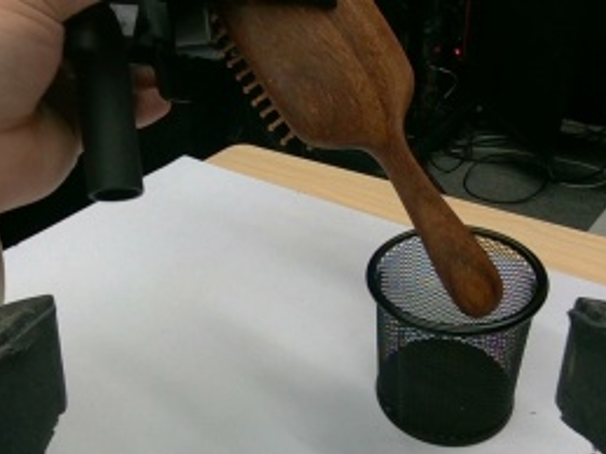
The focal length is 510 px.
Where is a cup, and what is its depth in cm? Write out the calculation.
Location: (448, 352)
Edges: (377, 343), (526, 332)
Size in pixels = √((526 − 377)² + (343 − 332)²) = 149 px
Physical size ≈ 7.5 cm
Depth = focal length × physical size ÷ size in pixels = 510 × 7.5 ÷ 149 = 25.7 cm
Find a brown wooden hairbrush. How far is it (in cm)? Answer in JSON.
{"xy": [324, 59], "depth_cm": 23.5}
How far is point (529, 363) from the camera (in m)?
0.333
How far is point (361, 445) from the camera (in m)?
0.305
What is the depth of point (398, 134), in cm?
25.0
